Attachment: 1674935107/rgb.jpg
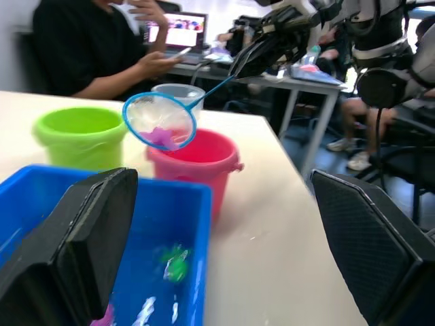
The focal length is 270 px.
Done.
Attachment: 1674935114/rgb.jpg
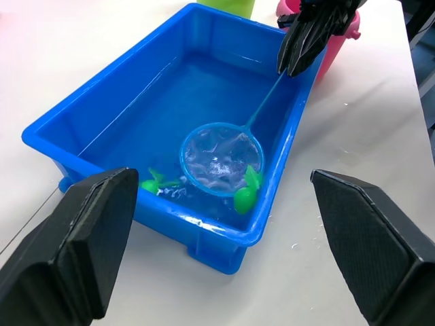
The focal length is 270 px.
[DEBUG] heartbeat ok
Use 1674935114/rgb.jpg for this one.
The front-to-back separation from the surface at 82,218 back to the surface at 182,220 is 10.8 cm.
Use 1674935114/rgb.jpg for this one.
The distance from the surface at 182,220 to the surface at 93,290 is 10.7 cm.
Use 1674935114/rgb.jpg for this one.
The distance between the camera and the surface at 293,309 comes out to 21.6 cm.
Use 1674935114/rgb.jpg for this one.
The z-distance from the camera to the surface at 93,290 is 6.4 cm.
